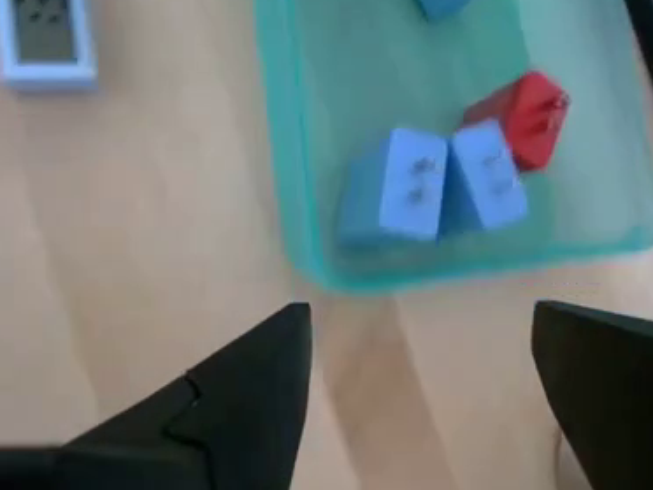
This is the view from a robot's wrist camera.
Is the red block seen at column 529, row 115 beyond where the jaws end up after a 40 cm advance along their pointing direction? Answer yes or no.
No.
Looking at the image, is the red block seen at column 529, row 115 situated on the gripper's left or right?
right
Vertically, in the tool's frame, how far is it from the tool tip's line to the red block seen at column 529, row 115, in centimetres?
1.3 up
